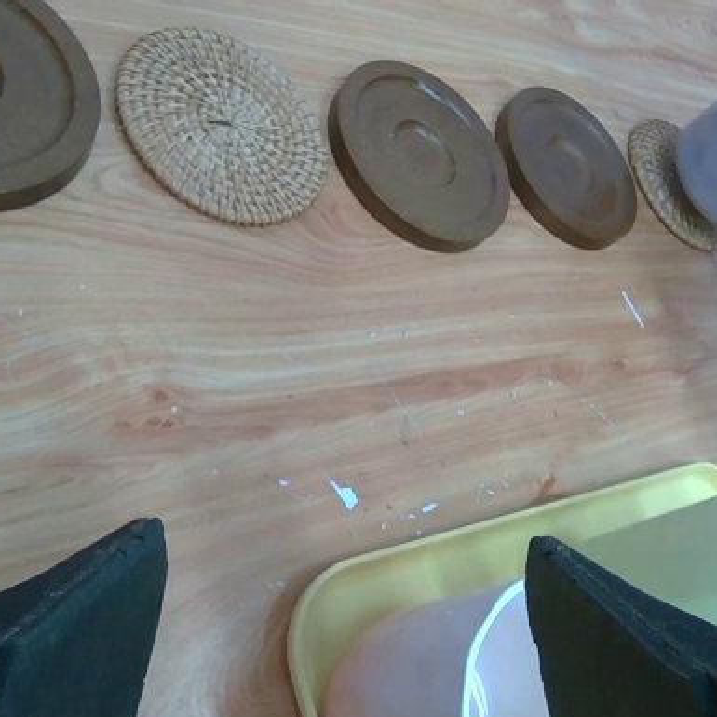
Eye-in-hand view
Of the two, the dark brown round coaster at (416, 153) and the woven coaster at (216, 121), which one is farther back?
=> The dark brown round coaster
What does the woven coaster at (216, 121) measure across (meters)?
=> About 0.099 m
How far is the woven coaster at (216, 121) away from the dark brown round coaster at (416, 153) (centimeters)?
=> About 11.1 cm
